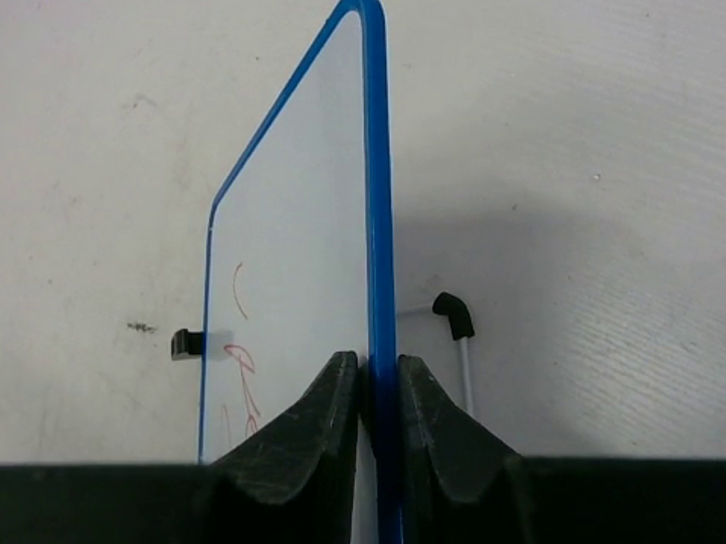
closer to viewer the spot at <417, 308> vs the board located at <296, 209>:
board located at <296, 209>
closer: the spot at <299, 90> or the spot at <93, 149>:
spot at <299, 90>
